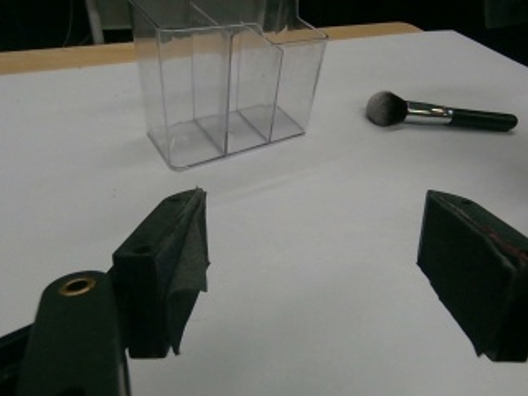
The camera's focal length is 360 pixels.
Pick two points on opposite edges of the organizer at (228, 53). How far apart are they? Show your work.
Real size ≈ 13.0 cm
Edge pixels: (142, 84), (315, 84)
Size in pixels = 315 − 142 = 173 px
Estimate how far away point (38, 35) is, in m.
1.503
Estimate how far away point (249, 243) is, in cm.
22.6
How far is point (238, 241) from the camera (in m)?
0.225
